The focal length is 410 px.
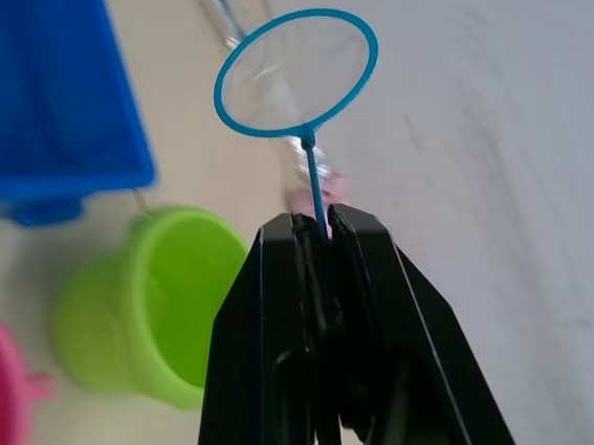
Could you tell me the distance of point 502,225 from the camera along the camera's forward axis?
21.78 inches

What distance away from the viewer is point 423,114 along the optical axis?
0.58 m

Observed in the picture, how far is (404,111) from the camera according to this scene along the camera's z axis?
0.60 metres

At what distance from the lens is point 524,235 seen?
0.54 metres

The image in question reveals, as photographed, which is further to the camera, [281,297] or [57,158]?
[57,158]

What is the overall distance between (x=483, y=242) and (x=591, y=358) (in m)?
0.19

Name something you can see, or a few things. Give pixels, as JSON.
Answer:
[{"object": "net", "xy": [298, 72]}]

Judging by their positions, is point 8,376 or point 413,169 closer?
point 8,376

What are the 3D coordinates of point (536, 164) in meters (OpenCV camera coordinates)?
(0.307, -0.074, 0.528)

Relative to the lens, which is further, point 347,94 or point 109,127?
point 109,127

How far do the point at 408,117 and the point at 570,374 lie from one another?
399 mm

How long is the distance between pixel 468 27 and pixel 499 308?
1.253ft

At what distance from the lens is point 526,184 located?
0.54m

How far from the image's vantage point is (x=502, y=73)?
0.53 metres

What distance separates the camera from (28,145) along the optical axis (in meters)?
0.27

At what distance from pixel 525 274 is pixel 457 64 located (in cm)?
29.7

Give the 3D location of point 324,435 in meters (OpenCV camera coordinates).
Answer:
(0.004, 0.033, 0.065)

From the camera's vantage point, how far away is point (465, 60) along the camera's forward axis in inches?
21.75
